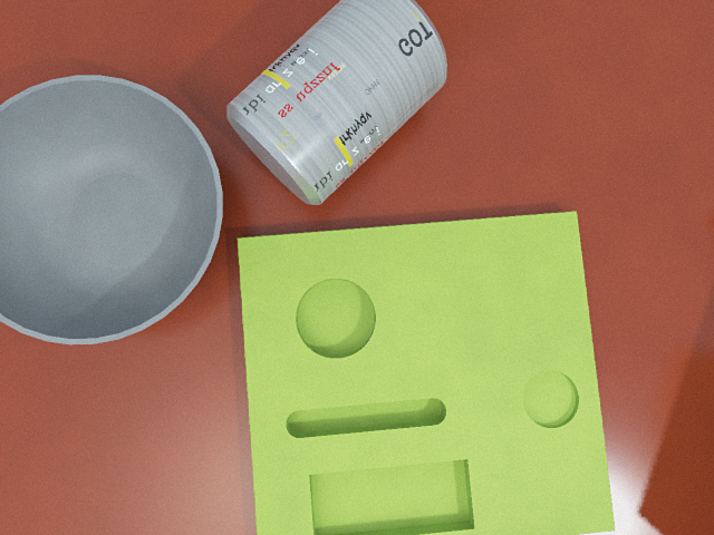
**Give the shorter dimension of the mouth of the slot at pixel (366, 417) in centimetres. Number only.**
1.6

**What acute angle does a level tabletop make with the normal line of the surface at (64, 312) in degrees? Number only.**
36

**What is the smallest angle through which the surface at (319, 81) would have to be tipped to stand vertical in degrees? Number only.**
89

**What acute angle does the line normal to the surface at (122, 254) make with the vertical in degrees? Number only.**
0

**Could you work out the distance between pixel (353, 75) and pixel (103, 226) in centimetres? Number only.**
18.1

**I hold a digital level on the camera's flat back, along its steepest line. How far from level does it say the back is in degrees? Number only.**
5

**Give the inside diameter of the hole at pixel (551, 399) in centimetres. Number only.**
3.4

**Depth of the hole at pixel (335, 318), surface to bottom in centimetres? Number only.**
1.3

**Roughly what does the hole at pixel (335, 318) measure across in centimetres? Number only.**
4.8

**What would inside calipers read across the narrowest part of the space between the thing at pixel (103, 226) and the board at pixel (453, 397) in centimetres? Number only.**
1.6

